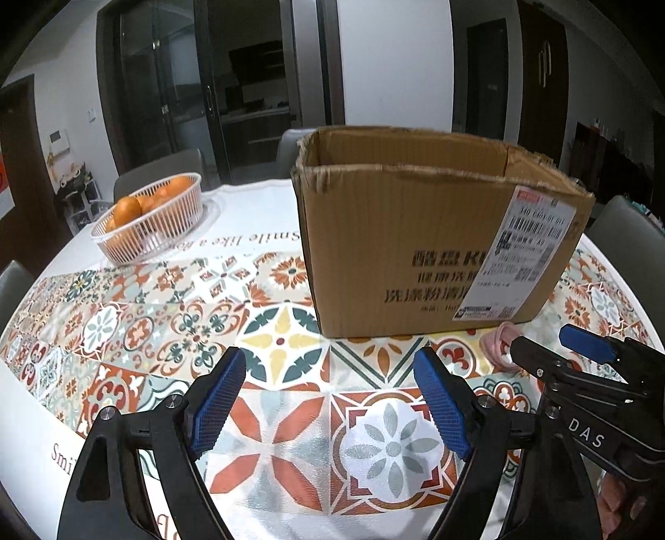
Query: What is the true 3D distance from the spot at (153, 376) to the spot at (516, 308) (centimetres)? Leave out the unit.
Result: 35.7
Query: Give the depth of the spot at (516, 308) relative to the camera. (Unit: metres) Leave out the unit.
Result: 0.193
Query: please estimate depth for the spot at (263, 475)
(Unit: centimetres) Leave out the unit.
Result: 13.7
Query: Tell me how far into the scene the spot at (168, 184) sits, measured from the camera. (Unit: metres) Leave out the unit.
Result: 0.421
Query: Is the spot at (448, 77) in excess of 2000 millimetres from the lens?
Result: nope
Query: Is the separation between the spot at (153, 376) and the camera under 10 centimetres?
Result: nope
